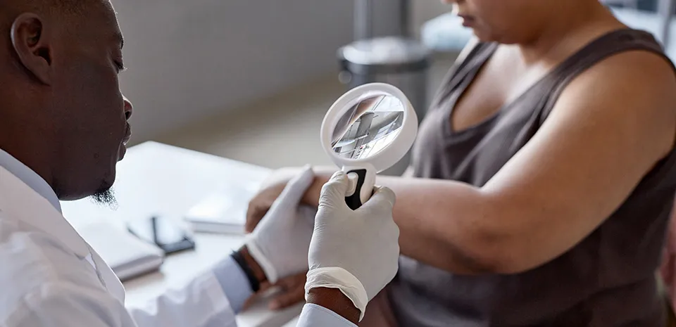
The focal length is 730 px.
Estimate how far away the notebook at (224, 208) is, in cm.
131.2
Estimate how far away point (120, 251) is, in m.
1.17
